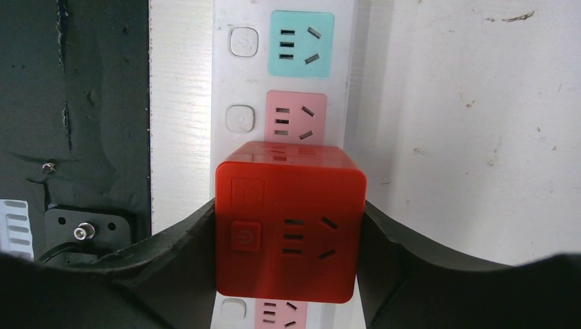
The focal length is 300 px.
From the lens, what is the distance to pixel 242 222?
11.4 centimetres

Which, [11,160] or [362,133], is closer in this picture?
[362,133]

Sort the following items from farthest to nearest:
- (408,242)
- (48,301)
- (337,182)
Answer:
(337,182), (408,242), (48,301)

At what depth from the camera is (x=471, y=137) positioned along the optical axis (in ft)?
0.629

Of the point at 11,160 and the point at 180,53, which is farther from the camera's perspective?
the point at 11,160

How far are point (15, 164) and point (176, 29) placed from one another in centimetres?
16.2

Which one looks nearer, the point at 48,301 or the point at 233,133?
the point at 48,301

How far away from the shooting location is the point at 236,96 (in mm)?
168

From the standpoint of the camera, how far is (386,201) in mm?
205

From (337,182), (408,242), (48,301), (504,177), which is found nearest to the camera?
(48,301)

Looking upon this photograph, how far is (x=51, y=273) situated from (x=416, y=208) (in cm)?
20.3

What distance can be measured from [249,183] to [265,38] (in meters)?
0.090

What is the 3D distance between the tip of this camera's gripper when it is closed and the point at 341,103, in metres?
0.063

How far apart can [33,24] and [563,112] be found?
35.2 cm

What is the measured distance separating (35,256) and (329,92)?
0.868 ft

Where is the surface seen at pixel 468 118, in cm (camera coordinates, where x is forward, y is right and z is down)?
(18.9, 11.5, -3.1)

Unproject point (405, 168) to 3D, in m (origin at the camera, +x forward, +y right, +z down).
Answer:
(0.199, 0.077, 0.001)

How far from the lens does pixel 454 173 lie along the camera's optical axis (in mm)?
197

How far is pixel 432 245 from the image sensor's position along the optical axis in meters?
0.087

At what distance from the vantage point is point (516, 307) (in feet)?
0.143

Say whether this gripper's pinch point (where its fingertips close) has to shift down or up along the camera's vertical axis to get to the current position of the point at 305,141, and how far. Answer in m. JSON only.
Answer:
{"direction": "up", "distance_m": 0.032}

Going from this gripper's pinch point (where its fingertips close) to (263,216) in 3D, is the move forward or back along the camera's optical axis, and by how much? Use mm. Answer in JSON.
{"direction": "back", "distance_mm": 35}

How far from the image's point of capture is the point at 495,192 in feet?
0.648

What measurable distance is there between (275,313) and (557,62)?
0.233m

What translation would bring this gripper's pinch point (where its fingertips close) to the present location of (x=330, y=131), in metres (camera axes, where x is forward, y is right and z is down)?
(0.019, 0.024, -0.038)

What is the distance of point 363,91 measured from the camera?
0.191 meters

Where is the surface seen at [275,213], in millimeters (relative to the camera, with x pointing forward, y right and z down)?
(114, -6, 18)
